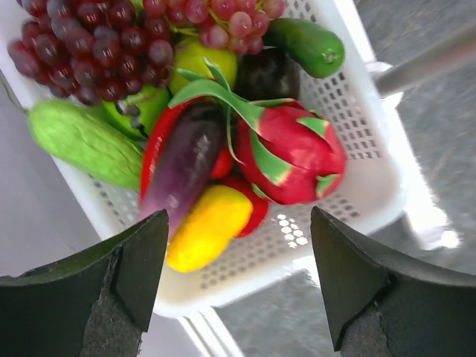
Input: need width of the green gourd near (68, 130)
Give it in centimetres. Digits only.
Output: 5
Input: The green gourd near (68, 130) — depth? Give it in centimetres. Digits only.
Output: 22
Input: How far would I have to move to get from the green gourd near (68, 130) to the white basket near (369, 200) in a straight line? Give it in centimetres. Digits only.
Output: 25
